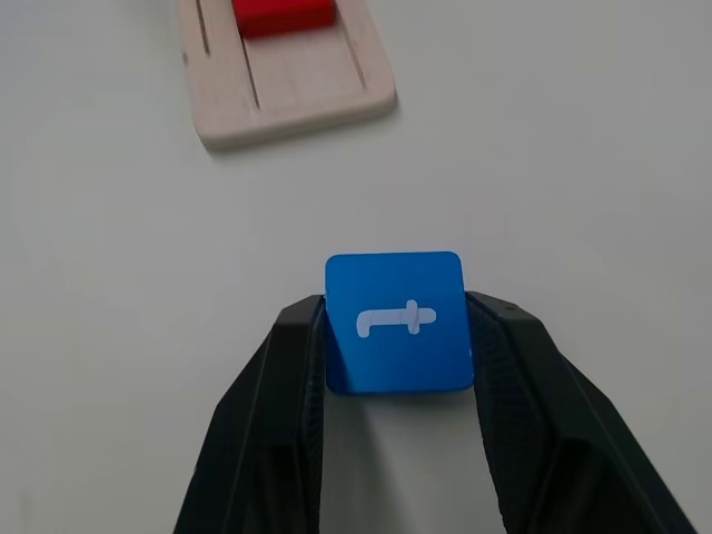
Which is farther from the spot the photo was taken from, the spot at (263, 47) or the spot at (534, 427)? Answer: The spot at (263, 47).
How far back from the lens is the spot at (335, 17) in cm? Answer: Approx. 13.7 centimetres.
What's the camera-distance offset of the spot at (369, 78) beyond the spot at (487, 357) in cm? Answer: Approx. 4.7 centimetres.
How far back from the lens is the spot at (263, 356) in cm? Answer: Approx. 7.3 centimetres.
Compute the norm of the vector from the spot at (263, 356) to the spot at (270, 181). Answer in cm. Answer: Approx. 6.3 centimetres.
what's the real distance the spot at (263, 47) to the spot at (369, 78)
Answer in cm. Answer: Approx. 3.5 centimetres.
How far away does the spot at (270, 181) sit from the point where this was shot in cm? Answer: Approx. 12.2 centimetres.
